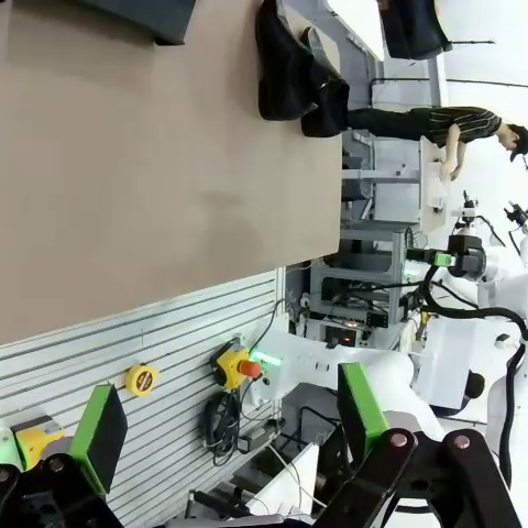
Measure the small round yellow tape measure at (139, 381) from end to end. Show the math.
True size ≈ 5.9 cm
Edge pixels: (134, 394), (146, 365)
Size in pixels = sqrt((146 - 134)^2 + (394 - 365)^2) = 31 px
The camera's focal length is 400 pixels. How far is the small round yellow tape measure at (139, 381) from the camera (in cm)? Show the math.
Distance from the camera = focal length * true size / size in pixels = 400 * 5.9 / 31 = 76.1 cm
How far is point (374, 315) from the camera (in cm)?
274.6
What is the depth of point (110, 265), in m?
0.498
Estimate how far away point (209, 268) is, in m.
0.657
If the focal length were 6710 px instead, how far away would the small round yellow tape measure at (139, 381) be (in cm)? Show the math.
Distance from the camera = focal length * true size / size in pixels = 6710 * 5.9 / 31 = 1277.1 cm
